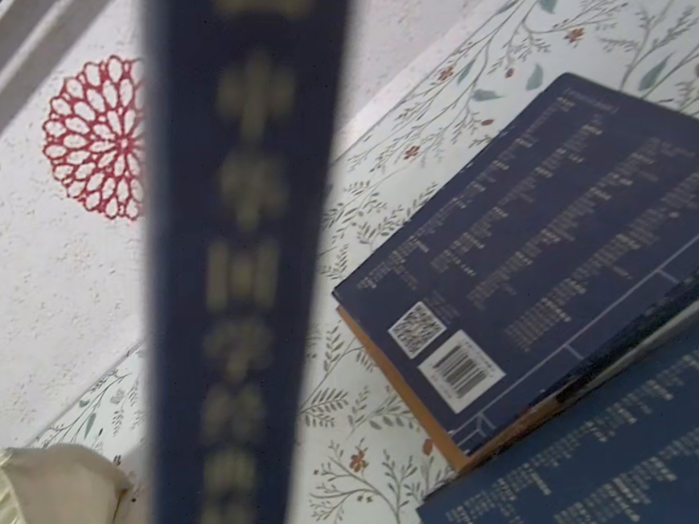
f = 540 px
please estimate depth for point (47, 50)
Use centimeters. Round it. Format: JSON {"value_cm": 47}
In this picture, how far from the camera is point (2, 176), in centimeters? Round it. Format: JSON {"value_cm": 51}
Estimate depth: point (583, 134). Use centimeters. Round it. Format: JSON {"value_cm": 35}
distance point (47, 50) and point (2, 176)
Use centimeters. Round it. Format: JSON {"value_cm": 14}
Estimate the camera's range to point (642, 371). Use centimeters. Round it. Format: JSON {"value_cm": 30}
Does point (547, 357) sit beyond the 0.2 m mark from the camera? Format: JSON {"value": true}
